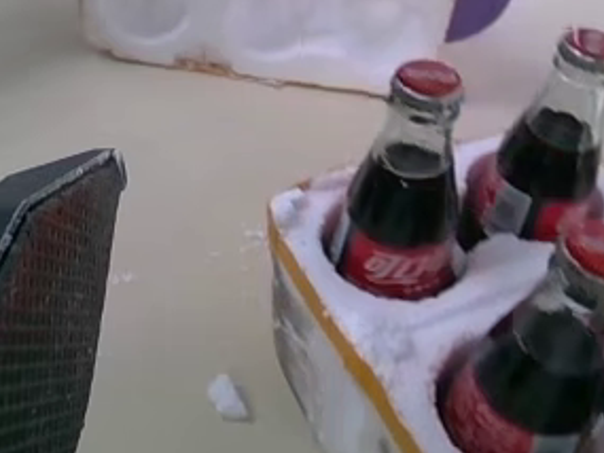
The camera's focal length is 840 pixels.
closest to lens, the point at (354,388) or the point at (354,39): the point at (354,388)
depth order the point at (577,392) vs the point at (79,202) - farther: the point at (577,392)
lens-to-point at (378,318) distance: 350 millimeters
